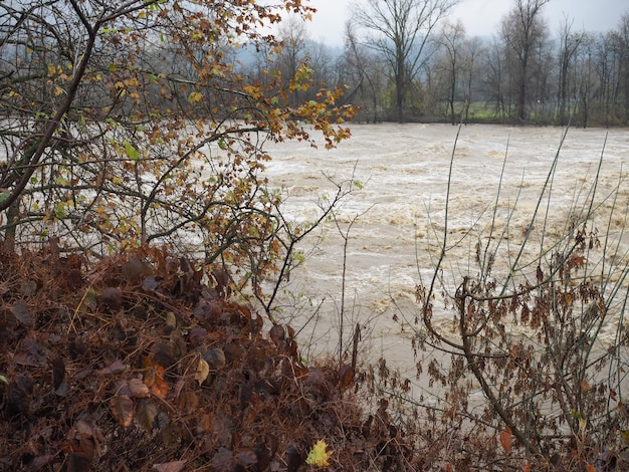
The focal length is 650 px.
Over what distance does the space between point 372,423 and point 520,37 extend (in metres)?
46.7

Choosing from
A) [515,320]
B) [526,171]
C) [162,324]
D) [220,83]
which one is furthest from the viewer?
[526,171]

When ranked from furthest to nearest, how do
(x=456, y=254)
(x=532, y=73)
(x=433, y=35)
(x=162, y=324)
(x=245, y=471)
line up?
(x=433, y=35), (x=532, y=73), (x=456, y=254), (x=162, y=324), (x=245, y=471)

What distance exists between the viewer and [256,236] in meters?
5.41

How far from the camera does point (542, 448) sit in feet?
13.6

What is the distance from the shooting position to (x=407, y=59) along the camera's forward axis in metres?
50.9

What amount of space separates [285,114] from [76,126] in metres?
1.68

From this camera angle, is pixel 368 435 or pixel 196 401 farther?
pixel 368 435

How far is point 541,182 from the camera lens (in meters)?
19.7

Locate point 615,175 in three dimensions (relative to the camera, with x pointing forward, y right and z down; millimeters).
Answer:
(19688, 9047, -1827)

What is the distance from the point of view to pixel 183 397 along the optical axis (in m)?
1.82

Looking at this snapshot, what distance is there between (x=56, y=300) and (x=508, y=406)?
357cm

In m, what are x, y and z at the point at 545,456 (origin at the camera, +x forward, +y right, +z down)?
(3.89, 1.37, 1.31)

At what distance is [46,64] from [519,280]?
8040mm

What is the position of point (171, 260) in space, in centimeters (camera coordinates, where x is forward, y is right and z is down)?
(238, -52, 9)

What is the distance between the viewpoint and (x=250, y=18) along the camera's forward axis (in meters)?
5.68

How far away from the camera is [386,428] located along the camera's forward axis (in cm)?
273

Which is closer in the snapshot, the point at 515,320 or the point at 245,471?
the point at 245,471

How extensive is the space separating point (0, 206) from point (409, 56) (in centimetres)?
5174

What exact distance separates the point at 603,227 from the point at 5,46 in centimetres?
1249

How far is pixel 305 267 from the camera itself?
469 inches

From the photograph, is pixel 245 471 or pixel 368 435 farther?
pixel 368 435

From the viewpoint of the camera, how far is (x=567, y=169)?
2208cm
